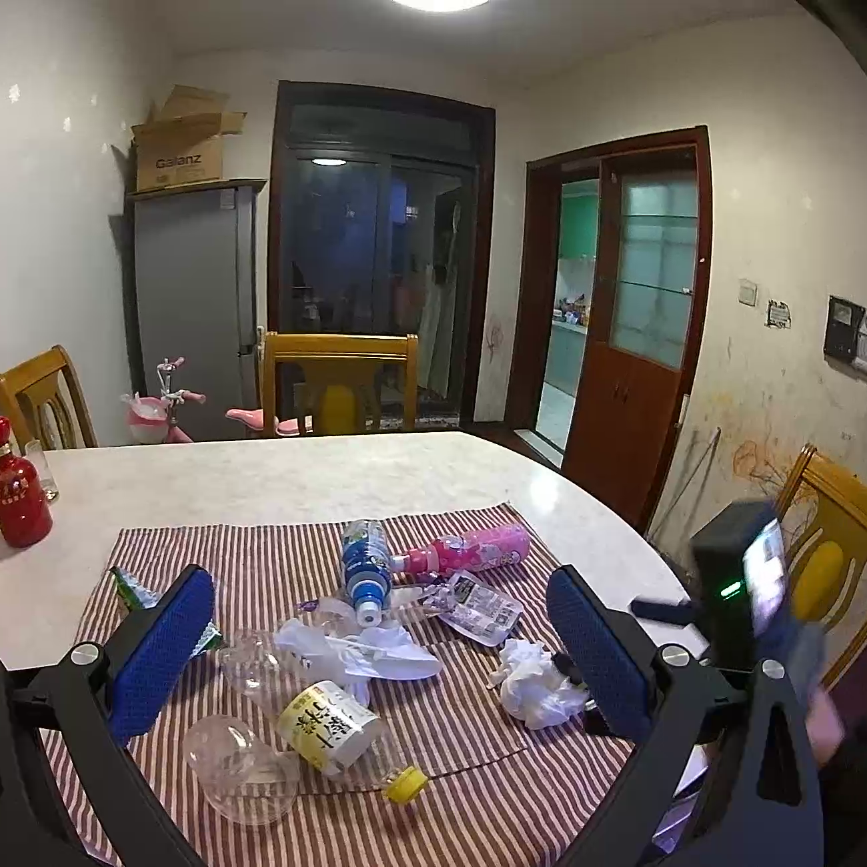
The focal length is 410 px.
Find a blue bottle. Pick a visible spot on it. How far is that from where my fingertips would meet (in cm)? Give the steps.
Where the fingertips would meet: pixel (377, 558), depth ≈ 13.1 cm
Blue bottle: pixel (367, 555), depth ≈ 42.6 cm
Forward = object depth - fingertip depth = 42.6 - 13.1 = 29.5 cm
Right of the fingertips ≈ -1.2 cm
Down from the fingertips ≈ 7.6 cm
Straight-line distance = √(forward² + right² + down²) = √(29.5² + (-1.2)² + 7.6²) = 30.5 cm
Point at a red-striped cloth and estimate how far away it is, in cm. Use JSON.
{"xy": [511, 793], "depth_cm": 23.2}
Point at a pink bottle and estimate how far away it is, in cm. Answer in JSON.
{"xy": [500, 546], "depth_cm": 48.5}
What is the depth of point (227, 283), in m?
1.69
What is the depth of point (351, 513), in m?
0.62
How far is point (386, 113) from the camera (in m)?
2.12
